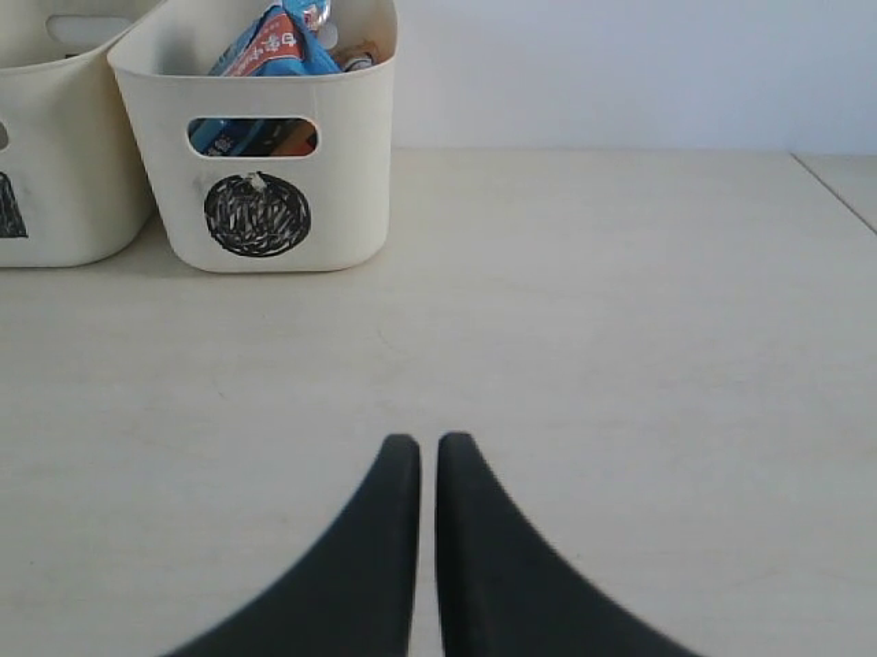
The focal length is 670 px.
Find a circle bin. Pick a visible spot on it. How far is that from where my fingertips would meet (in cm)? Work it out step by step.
Where the fingertips would meet: at (433, 479), depth: about 12.0 cm
Circle bin: at (333, 192), depth: about 43.6 cm
Forward = object depth - fingertip depth = 43.6 - 12.0 = 31.6 cm
Right of the fingertips: about -6.6 cm
Down from the fingertips: about -10.2 cm
Total distance = sqrt(forward^2 + right^2 + down^2) = sqrt(31.6^2 + (-6.6)^2 + (-10.2)^2) = 33.9 cm
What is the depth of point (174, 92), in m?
0.385
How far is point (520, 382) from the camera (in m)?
0.389
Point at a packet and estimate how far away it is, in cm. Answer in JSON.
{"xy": [281, 44], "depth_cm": 45.3}
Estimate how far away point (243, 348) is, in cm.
41.0
